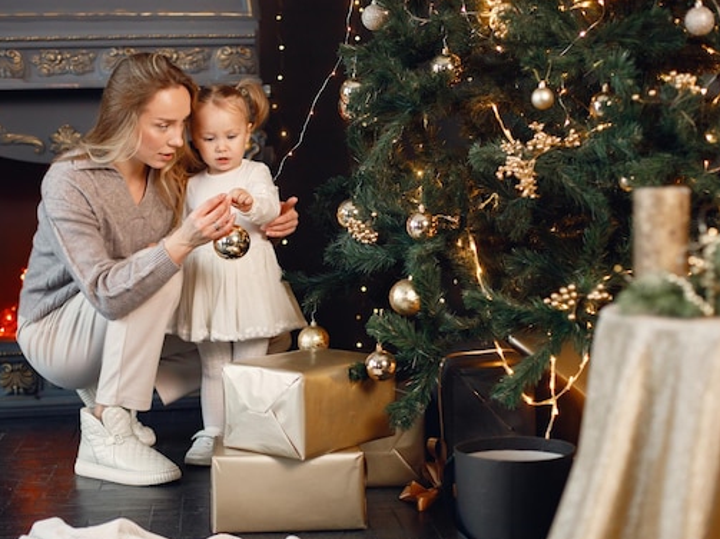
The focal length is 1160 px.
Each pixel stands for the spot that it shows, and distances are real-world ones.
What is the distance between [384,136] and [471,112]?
0.22m

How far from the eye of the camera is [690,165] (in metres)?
2.08

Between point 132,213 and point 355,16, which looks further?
point 355,16

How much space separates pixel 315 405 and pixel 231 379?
19 centimetres

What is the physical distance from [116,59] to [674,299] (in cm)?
241

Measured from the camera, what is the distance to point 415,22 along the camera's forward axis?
255cm

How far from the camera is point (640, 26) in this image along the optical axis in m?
2.18

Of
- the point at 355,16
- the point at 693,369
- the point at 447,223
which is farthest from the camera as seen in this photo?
the point at 355,16

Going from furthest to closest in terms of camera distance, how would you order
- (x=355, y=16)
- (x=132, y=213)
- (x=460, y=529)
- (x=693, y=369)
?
(x=355, y=16), (x=132, y=213), (x=460, y=529), (x=693, y=369)

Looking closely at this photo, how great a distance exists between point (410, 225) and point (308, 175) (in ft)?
4.93

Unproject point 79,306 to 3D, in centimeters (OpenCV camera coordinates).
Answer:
(-72, 10, 294)

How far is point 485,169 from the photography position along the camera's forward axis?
232cm

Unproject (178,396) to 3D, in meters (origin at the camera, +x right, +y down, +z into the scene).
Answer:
(-0.50, 0.35, 3.19)

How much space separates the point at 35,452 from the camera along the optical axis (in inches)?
120

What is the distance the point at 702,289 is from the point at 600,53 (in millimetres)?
960

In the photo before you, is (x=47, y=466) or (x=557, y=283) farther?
(x=47, y=466)

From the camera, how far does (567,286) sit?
7.10ft

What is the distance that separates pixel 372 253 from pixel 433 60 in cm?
45

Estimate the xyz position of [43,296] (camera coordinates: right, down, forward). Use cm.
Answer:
(-83, 7, 302)

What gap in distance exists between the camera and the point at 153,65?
9.33 ft

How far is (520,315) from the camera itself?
86.7 inches

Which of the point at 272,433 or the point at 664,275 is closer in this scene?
the point at 664,275

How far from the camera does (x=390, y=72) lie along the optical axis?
2495 millimetres
